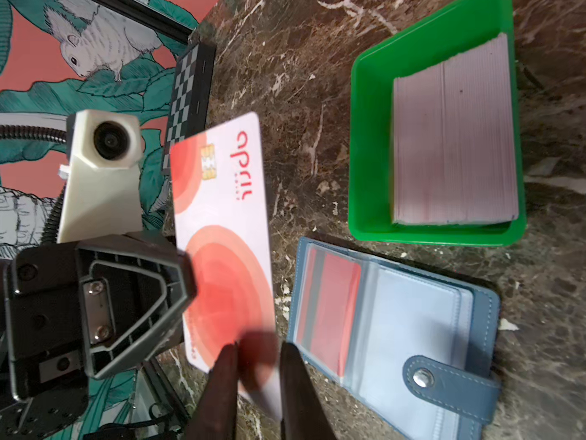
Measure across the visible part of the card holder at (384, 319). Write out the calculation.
Physical span ≈ 15.7 cm
Opposite edges: (290, 319), (489, 374)
Span in the image = √((489 - 290)² + (374 - 319)²) = 206 px
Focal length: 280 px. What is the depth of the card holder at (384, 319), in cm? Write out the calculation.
Distance = focal length · physical span / span in the image = 280 · 15.7 / 206 = 21.3 cm
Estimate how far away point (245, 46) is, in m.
0.465
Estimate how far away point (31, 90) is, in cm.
58.2
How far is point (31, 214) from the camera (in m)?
0.578
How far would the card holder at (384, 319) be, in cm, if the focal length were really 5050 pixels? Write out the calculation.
Distance = focal length · physical span / span in the image = 5050 · 15.7 / 206 = 384.9 cm
